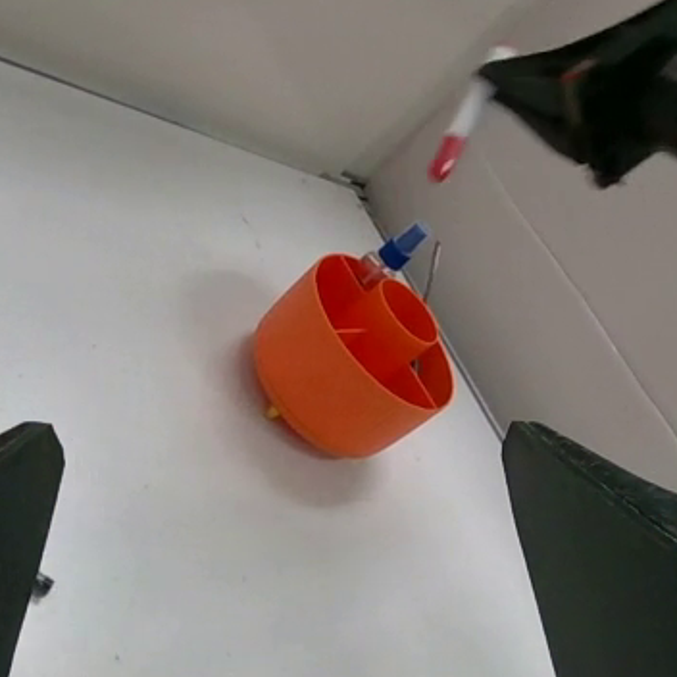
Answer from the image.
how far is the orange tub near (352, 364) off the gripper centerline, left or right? 3.8 centimeters right.
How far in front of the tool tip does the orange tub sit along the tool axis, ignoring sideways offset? 25.2 centimeters.
